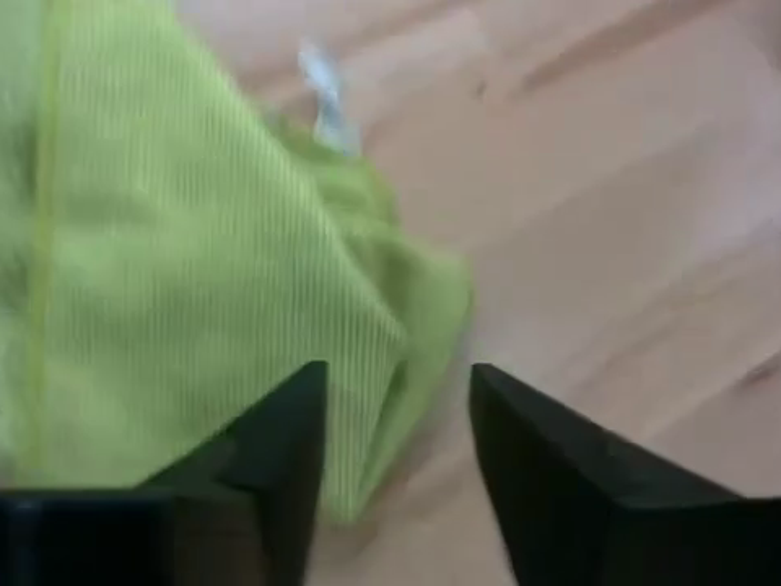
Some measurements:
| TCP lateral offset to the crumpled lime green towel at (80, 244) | left by 8.8 cm |
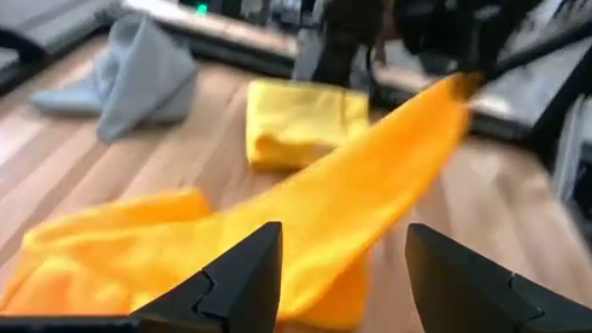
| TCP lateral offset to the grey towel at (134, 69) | left by 21.9 cm |
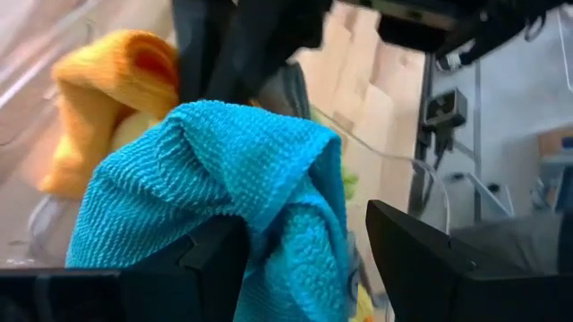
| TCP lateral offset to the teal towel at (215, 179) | left by 3.3 cm |
